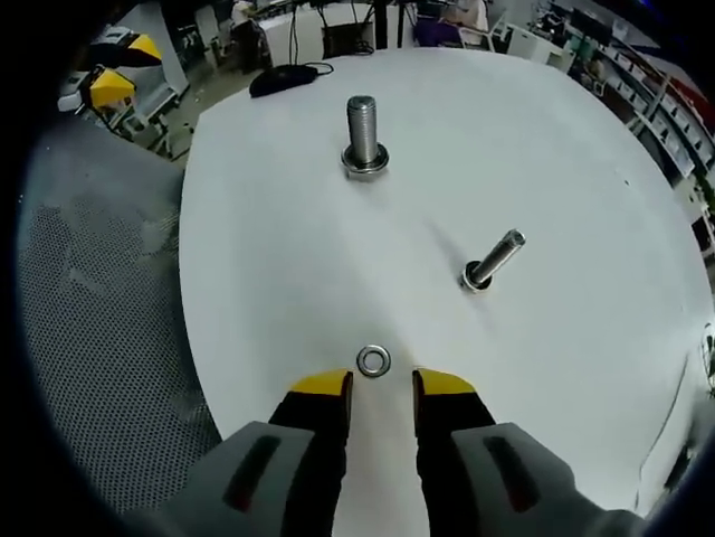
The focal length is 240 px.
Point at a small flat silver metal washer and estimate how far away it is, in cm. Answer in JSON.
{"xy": [373, 363], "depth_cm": 12.8}
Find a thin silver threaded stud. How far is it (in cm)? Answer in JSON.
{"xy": [492, 262], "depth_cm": 11.2}
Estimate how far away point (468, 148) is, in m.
0.20
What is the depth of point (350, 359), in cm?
12.9
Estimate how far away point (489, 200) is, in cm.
17.0
